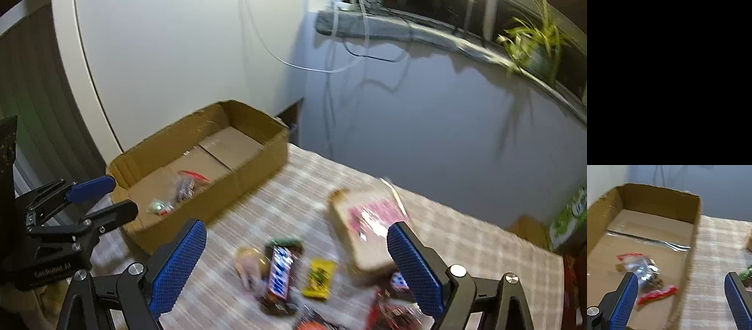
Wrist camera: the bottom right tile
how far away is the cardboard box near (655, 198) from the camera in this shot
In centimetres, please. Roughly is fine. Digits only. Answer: 35
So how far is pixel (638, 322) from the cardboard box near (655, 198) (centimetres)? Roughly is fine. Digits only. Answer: 23
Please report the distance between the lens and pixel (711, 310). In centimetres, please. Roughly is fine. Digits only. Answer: 23
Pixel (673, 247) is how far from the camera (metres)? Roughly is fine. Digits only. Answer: 0.30
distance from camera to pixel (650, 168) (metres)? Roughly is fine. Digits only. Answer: 0.72
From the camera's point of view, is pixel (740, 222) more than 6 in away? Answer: yes
